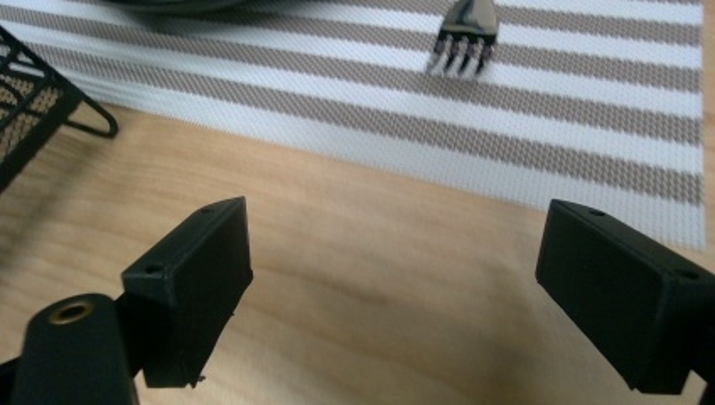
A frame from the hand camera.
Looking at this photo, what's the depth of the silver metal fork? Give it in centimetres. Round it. about 15 centimeters
